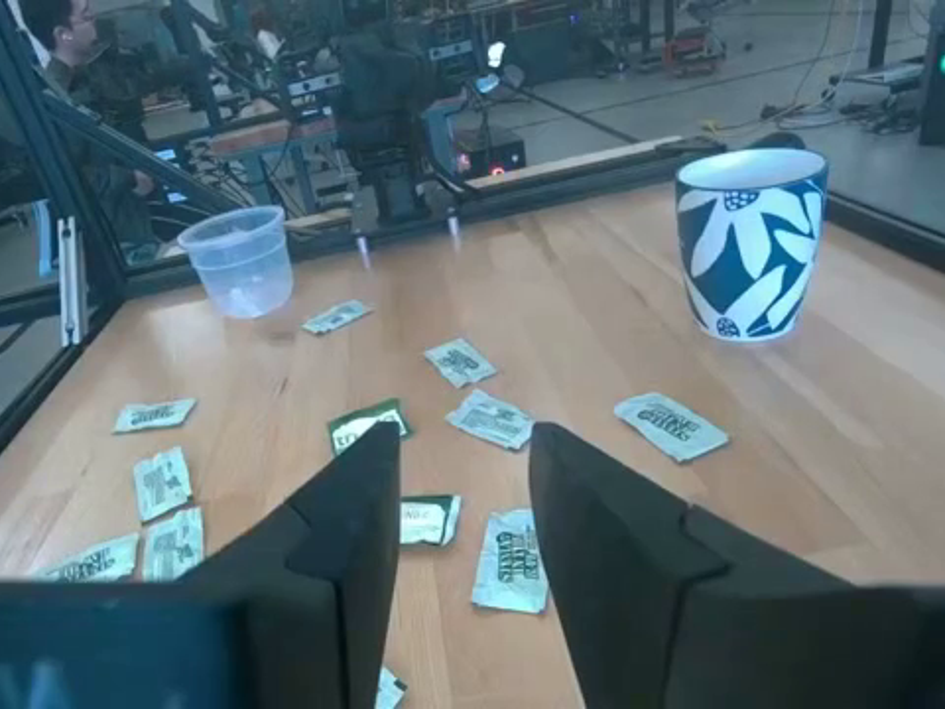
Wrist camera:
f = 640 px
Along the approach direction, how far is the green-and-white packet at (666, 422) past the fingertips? 23.2 cm
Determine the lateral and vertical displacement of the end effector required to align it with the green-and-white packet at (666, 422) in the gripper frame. Right: 13.6 cm, down: 11.0 cm
